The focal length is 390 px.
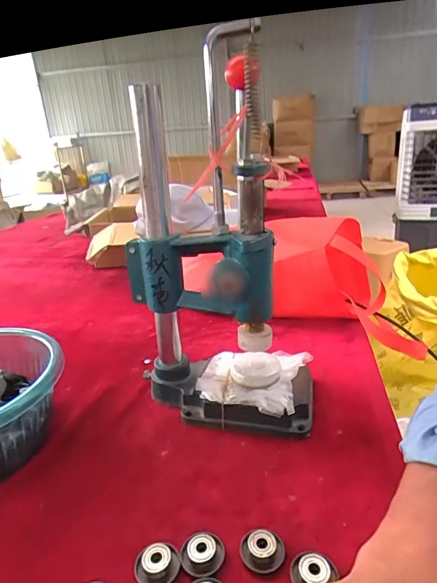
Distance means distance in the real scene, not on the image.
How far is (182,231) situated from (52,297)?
0.315 metres

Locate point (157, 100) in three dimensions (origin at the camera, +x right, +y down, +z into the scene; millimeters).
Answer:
(-62, -193, 392)

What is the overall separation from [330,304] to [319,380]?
159 mm

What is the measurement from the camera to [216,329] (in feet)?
2.147

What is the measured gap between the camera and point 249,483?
36.2 cm

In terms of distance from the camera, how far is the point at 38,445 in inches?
16.11

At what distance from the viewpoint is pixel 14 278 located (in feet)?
3.124

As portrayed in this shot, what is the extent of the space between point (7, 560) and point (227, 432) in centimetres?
21.9

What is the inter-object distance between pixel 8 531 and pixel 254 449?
23.0 cm

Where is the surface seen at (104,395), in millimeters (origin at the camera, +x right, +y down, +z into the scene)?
(-145, 133, 493)

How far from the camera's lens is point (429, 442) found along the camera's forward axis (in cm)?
30.4

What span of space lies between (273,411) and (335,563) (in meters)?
0.146

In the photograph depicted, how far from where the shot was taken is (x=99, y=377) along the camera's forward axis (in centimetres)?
53.3

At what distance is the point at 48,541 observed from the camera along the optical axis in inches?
12.36

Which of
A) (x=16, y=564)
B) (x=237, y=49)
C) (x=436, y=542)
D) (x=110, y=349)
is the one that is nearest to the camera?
(x=436, y=542)

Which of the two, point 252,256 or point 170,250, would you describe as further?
point 170,250

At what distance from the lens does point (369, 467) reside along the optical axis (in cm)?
37.0

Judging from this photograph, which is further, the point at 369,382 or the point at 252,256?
the point at 369,382

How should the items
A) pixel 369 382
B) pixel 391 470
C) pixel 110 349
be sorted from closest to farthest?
pixel 391 470, pixel 369 382, pixel 110 349

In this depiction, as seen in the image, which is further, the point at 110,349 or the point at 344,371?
the point at 110,349

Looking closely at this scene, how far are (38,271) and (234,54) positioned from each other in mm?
789

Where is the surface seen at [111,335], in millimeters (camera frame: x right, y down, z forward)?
(-183, 75, 661)

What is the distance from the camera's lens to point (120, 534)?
317mm
